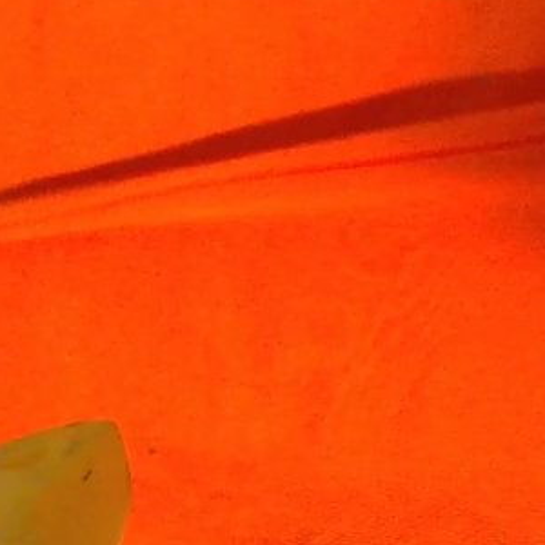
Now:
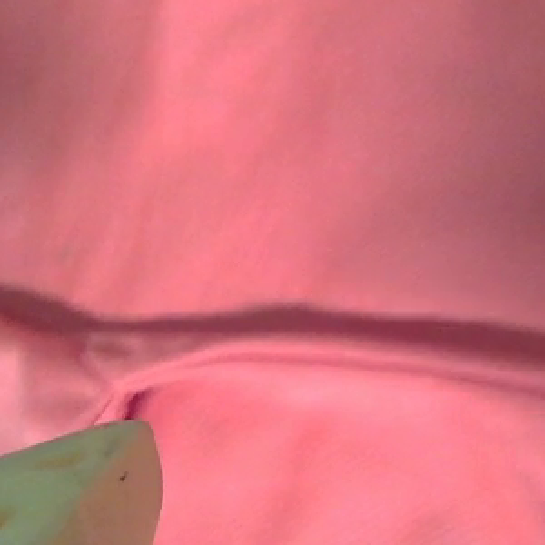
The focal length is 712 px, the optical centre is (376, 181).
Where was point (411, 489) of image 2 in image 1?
hidden
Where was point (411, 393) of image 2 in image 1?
hidden
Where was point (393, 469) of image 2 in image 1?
hidden
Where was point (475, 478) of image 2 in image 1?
hidden
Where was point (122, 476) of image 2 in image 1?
on the gripper
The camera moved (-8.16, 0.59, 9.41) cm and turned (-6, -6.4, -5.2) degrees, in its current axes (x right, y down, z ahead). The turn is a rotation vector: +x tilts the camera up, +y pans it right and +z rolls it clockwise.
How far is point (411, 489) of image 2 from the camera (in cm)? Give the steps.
Match in image 1: hidden, so can't triangulate
Depth ≈ 15.2 cm
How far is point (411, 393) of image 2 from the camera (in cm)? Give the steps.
Match in image 1: hidden, so can't triangulate
Depth ≈ 15.5 cm
